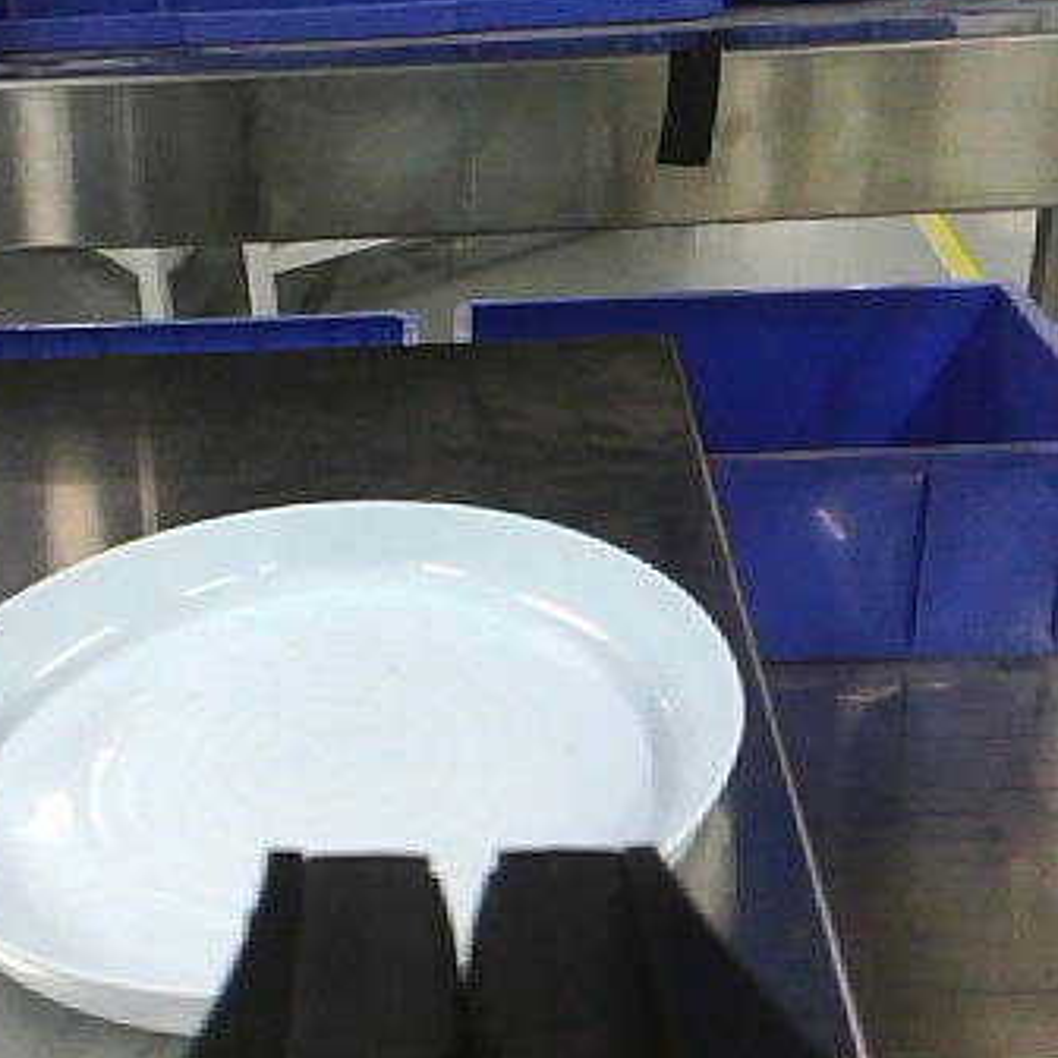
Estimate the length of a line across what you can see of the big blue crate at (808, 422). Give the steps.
Actual size ≈ 26.3 cm
Edge pixels: (804, 289), (817, 657)
Size in pixels = √((817 − 804)² + (657 − 289)²) = 368 px
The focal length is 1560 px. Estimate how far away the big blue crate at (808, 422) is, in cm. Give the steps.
Depth = focal length × actual size / size in pixels = 1560 × 26.3 / 368 = 111.5 cm
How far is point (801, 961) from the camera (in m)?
0.302
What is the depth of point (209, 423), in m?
0.536
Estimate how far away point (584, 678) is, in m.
0.384
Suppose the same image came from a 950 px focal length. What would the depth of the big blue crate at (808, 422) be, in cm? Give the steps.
Depth = focal length × actual size / size in pixels = 950 × 26.3 / 368 = 67.9 cm
